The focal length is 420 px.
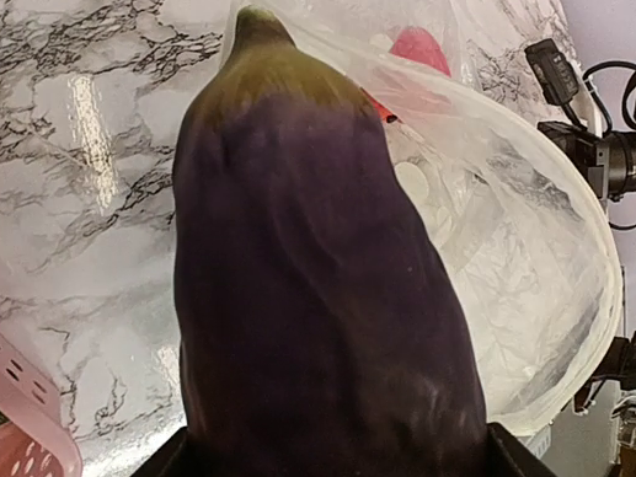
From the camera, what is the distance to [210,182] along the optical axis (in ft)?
0.283

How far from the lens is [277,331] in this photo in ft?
0.247

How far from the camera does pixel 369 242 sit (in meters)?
0.082

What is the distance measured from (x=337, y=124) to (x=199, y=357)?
2.26 inches

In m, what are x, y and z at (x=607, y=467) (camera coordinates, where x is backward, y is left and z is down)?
(-0.650, -0.619, 0.501)

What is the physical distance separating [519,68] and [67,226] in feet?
1.516

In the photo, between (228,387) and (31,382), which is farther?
(31,382)

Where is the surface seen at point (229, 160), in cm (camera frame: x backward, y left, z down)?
(-8.6, 1.9, -1.7)

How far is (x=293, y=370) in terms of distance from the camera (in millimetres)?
73

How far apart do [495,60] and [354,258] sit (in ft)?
1.297

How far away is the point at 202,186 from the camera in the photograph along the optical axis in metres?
0.087

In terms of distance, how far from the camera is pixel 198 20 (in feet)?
0.717

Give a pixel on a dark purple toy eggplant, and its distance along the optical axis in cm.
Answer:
[329, 301], 7.6 cm

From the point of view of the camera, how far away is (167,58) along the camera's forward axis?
0.211 m

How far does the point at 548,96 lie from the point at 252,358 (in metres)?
0.330

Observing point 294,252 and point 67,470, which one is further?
point 67,470

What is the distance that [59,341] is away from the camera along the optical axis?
181mm

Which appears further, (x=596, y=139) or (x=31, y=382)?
(x=596, y=139)
